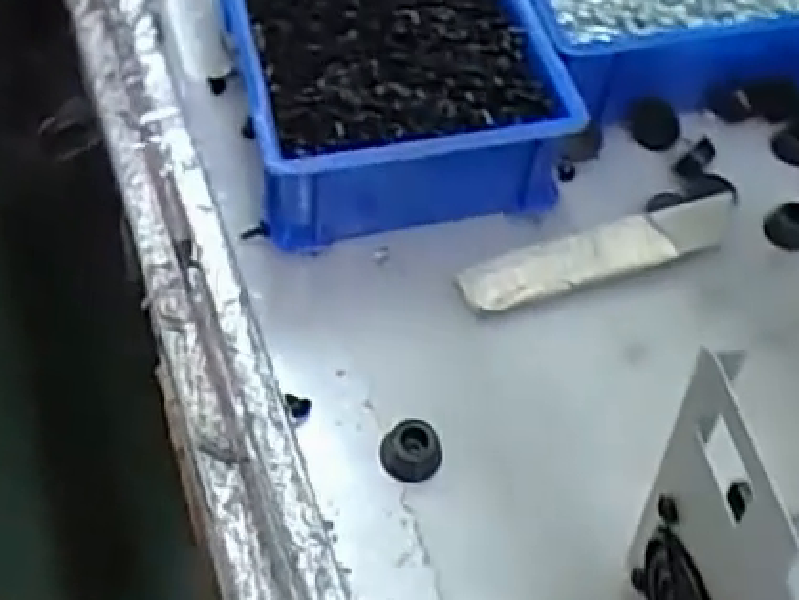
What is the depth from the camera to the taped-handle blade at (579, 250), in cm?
50.1
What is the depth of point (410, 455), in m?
0.43
